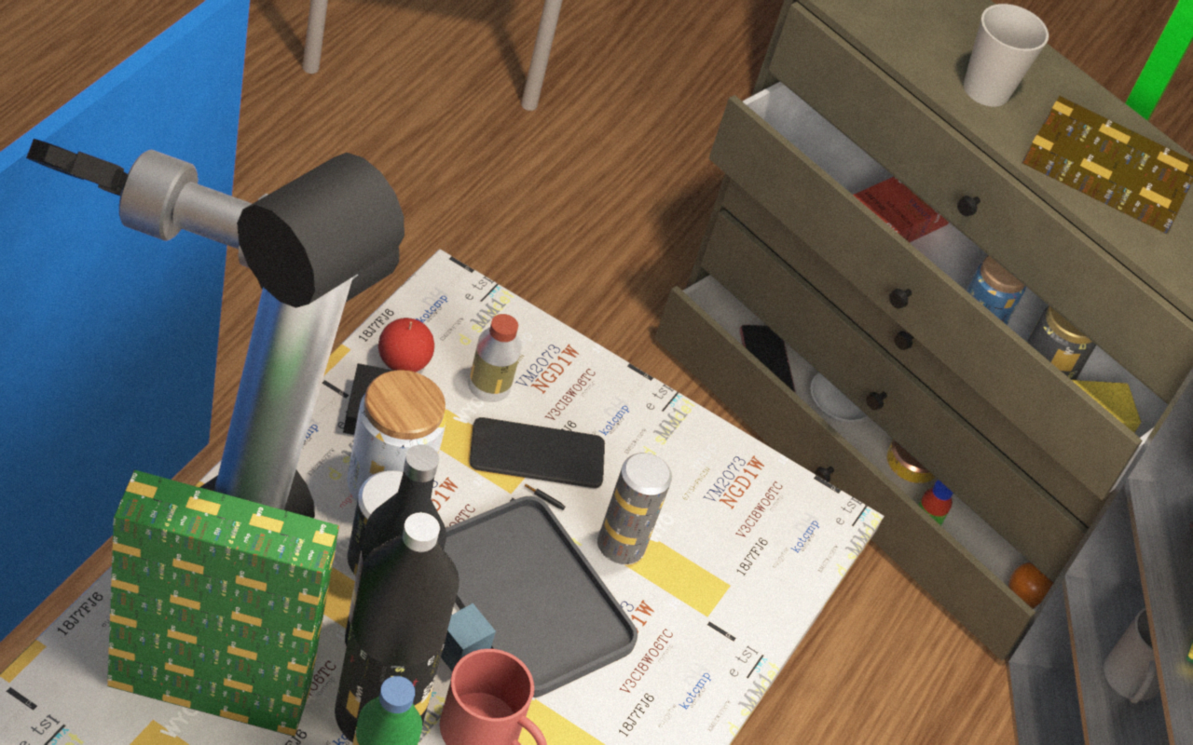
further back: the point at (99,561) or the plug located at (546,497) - The point at (99,561).
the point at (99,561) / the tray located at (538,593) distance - 3 ft.
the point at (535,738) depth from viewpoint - 6 ft.
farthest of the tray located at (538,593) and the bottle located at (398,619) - The tray.
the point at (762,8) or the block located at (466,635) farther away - The point at (762,8).
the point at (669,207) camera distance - 11 ft.
